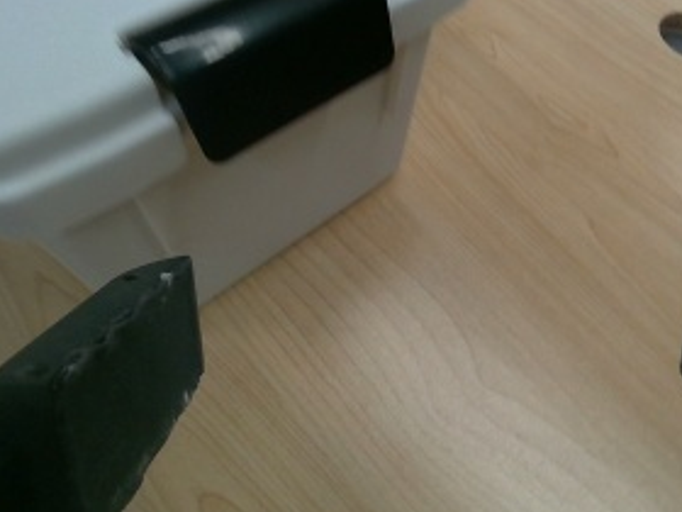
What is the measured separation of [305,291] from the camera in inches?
10.29

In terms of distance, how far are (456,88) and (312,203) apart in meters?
0.13

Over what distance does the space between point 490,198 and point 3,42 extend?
221 millimetres

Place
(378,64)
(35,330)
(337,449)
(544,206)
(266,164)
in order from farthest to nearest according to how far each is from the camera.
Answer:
(544,206) > (35,330) > (337,449) > (266,164) > (378,64)

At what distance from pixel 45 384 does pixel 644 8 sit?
42.7 cm

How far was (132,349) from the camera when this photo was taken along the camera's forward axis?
7.2 cm

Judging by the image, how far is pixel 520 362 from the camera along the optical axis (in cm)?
24.5

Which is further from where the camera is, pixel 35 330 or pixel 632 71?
pixel 632 71

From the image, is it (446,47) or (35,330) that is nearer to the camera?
(35,330)

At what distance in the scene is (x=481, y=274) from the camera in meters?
0.27

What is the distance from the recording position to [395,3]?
0.543 feet

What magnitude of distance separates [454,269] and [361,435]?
9.3 cm

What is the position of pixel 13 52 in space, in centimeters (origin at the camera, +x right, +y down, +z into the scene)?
(-8.2, -5.1, 14.0)

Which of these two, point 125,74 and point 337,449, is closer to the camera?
point 125,74

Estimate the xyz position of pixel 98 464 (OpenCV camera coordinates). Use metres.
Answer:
(-0.028, 0.024, 0.065)

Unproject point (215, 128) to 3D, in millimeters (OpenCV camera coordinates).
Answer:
(-34, -35, 147)

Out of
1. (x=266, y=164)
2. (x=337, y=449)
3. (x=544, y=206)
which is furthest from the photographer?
(x=544, y=206)

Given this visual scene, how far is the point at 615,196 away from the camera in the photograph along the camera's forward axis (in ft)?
0.93

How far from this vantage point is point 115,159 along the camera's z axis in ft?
0.46

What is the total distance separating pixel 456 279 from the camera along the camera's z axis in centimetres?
26.3

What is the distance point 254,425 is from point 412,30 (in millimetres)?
172

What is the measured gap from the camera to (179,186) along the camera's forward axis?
17.6 cm
